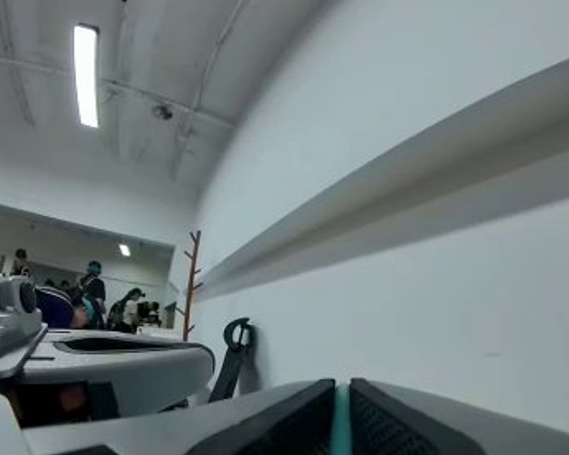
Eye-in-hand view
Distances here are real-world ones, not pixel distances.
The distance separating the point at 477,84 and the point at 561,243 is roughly 32.2 cm.
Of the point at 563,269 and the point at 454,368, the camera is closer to the point at 563,269.
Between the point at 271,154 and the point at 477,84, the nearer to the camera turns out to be the point at 477,84.
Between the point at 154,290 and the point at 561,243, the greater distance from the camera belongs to the point at 154,290.
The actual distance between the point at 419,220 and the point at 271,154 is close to 84.9 cm.
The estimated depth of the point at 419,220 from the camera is 55.8 cm.
